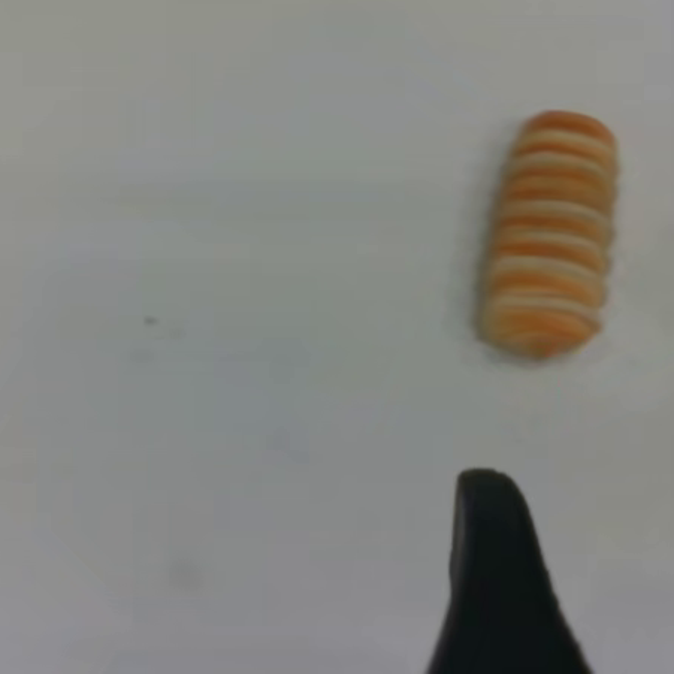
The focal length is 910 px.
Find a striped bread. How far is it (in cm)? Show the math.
Position in the image: (543, 289)
Endpoints: (493, 226), (608, 243)
Size in pixels = √((608 − 493)² + (243 − 226)²) = 116 px
Real size ≈ 5.9 cm
Distance from the camera = focal length × real size ÷ size in pixels = 910 × 5.9 ÷ 116 = 46.3 cm
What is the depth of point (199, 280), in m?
0.495
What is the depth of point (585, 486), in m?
0.454
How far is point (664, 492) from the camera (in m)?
0.455
